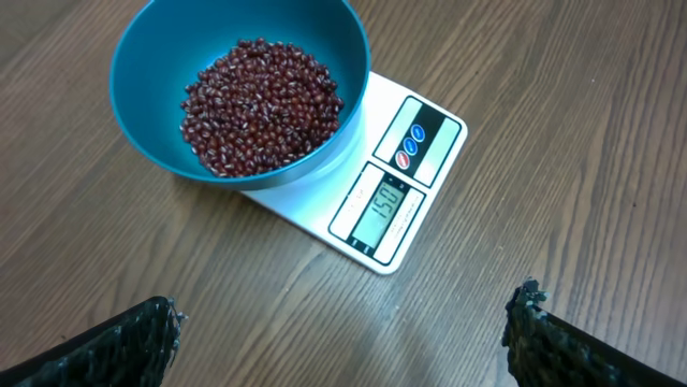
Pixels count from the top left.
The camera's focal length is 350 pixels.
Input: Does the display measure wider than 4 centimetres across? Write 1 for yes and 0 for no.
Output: 0
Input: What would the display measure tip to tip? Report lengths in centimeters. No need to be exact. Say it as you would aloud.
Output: Five centimetres
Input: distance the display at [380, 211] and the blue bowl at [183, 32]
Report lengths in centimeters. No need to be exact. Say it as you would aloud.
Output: Twenty centimetres
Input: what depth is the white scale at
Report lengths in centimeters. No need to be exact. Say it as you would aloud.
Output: Twenty-eight centimetres
